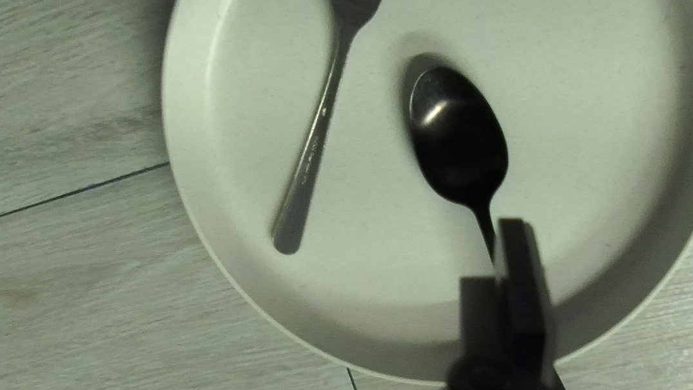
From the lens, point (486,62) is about 12.6 inches away.
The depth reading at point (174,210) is 14.8 inches.
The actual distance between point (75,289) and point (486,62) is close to 9.9 inches.
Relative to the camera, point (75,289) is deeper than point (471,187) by 3.1 inches.
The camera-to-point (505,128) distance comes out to 12.7 inches.
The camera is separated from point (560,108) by 12.4 inches.
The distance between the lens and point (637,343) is 12.9 inches.
